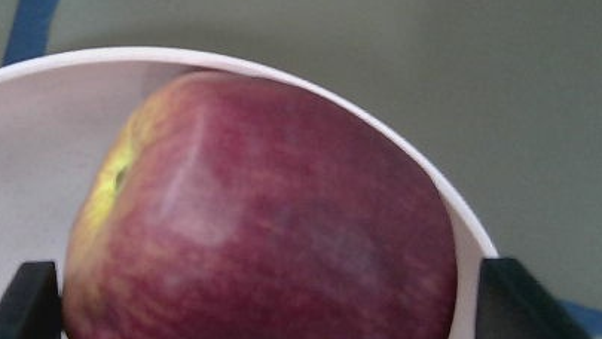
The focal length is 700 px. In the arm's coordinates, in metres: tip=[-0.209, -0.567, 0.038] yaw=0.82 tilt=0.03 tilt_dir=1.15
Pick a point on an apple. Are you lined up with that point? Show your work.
Apple: pixel (260, 278)
Where the gripper would land: (265, 282)
Gap right in the image ≈ -0.003 m
Gap up in the image ≈ 0.015 m
Image right, in the arm's axes = (cos(yaw), sin(yaw)) = (cos(0.82), sin(0.82)) = (0.682, 0.731)
Image up, in the arm's axes = (-sin(yaw), cos(yaw)) = (-0.731, 0.682)
Move = gap right × image right + gap up × image up = -0.003 × (0.682, 0.731) + 0.015 × (-0.731, 0.682) = (-0.013, 0.008) m
New position = tip + move = (-0.209, -0.567) + (-0.013, 0.008) = (-0.222, -0.559) m
Length of the move = √((-0.013)² + 0.008²) = 0.015 m
Lined up (within 0.02 m)? 0.015 < 0.02, so yes
